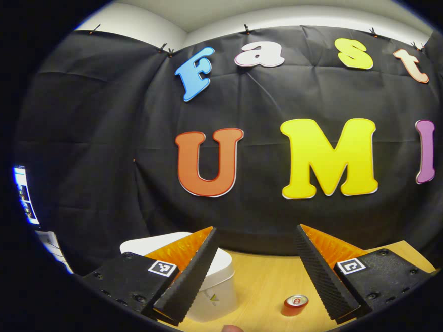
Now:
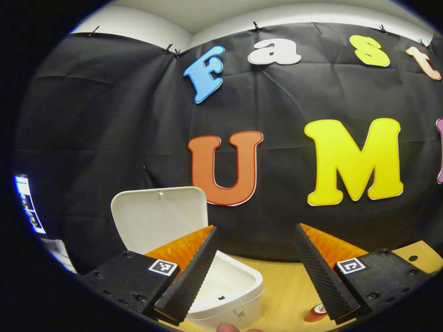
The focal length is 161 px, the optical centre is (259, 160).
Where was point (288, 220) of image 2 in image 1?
[265, 212]
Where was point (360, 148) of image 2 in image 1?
[333, 146]
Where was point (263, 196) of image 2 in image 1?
[242, 189]
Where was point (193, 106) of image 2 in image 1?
[182, 104]
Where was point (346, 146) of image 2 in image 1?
[320, 144]
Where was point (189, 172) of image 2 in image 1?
[176, 165]
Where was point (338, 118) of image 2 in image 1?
[314, 118]
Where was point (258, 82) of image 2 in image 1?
[242, 83]
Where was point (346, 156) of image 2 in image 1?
[319, 153]
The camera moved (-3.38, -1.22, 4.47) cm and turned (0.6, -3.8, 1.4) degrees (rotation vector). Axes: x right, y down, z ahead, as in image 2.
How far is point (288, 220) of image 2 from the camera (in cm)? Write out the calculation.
Match in image 1: (265, 212)
Lens distortion: too large to triangulate
Estimated depth ≈ 46.3 cm
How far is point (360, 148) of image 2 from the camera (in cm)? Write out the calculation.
Match in image 1: (333, 146)
Lens distortion: too large to triangulate
Estimated depth ≈ 41.2 cm
